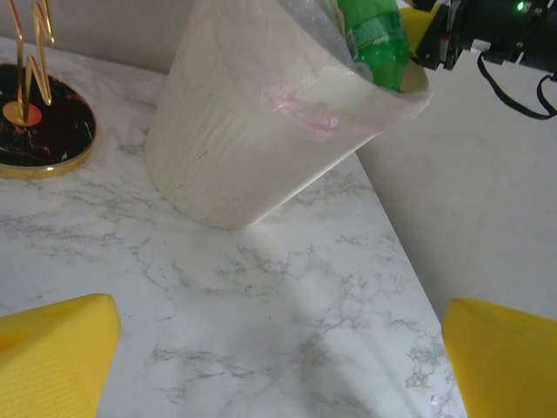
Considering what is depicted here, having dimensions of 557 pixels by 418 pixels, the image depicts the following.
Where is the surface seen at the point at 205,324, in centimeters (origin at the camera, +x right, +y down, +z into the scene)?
(-8.6, 14.1, 40.9)

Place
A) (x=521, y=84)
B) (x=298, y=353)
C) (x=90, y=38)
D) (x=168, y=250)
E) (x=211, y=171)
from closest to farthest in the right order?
(x=211, y=171) → (x=168, y=250) → (x=298, y=353) → (x=90, y=38) → (x=521, y=84)

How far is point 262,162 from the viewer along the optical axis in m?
0.35

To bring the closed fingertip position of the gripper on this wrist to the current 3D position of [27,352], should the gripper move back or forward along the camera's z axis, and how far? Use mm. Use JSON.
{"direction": "back", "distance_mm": 31}

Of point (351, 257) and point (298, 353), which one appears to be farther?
point (351, 257)

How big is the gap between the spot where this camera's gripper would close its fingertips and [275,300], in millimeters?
403

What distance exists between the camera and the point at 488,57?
1.037ft

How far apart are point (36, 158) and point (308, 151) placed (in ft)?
0.98

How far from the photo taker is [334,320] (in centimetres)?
52.8

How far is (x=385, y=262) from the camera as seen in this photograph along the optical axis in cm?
67.9

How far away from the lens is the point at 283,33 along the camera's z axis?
245 millimetres

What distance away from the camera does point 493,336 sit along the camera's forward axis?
0.243 ft

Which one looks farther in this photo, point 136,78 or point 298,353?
point 136,78

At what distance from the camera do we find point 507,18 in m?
0.29

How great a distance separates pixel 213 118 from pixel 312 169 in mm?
115

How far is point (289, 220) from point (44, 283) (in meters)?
0.35

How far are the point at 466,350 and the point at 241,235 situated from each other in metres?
0.43

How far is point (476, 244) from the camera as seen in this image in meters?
0.68

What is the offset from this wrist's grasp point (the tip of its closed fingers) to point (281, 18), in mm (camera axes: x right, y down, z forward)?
(2, -163, 144)

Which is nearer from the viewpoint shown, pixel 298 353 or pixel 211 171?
pixel 211 171

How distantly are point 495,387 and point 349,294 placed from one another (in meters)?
0.52

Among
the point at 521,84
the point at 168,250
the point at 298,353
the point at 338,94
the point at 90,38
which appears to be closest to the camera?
the point at 338,94

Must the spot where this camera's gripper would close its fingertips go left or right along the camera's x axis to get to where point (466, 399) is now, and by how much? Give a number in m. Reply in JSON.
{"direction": "right", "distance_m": 0.047}

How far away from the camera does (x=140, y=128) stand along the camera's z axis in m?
0.50

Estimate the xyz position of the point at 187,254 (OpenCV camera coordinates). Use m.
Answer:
(-0.117, 0.061, 0.442)

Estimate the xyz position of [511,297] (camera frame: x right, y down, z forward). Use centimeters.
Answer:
(44.4, 17.0, 64.0)
